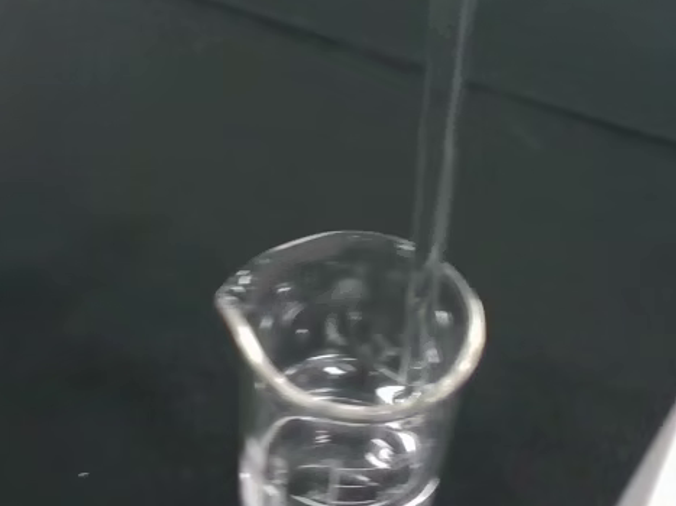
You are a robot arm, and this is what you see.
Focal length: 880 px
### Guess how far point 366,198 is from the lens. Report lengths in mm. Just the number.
434

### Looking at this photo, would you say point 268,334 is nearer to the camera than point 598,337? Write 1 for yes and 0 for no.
1

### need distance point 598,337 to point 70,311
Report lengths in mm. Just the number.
223

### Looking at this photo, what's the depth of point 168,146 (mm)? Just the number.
454

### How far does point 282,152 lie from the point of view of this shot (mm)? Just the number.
456

